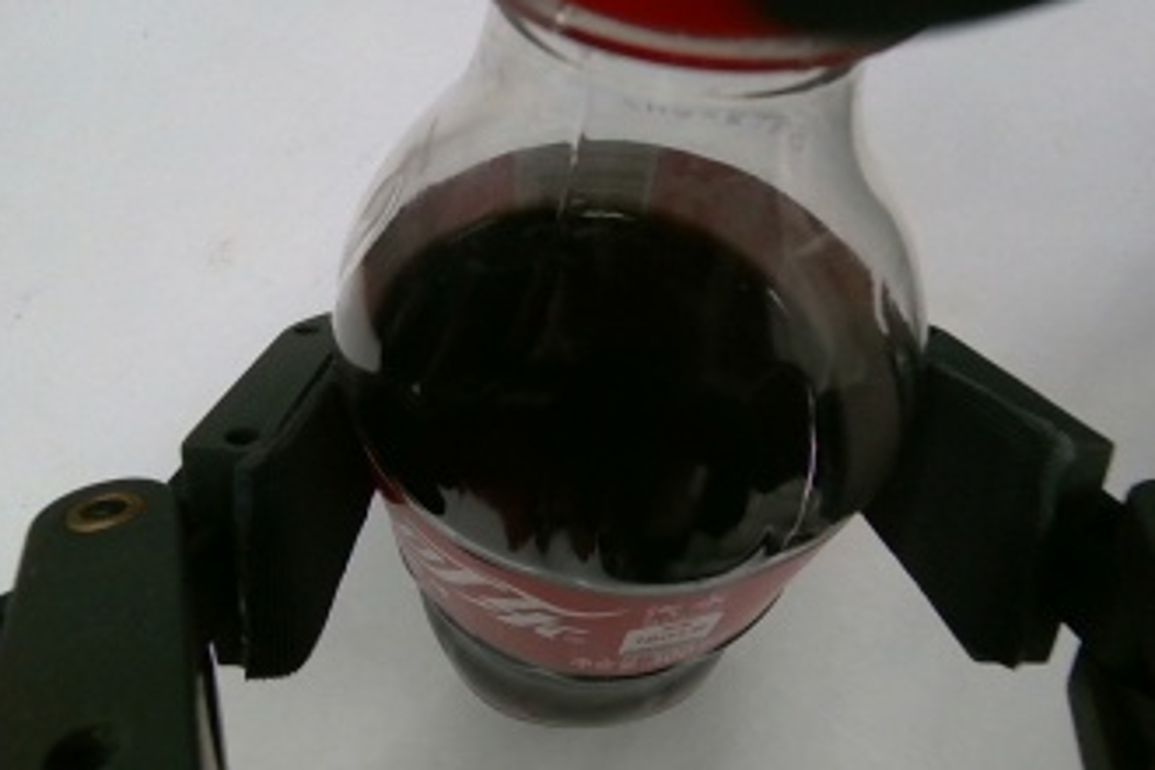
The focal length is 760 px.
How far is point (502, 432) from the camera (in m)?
0.072
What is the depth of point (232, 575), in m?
0.073
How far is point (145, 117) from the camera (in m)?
0.271
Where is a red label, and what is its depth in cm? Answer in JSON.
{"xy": [572, 628], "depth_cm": 8.5}
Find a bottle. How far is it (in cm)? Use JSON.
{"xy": [628, 320], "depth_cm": 6.8}
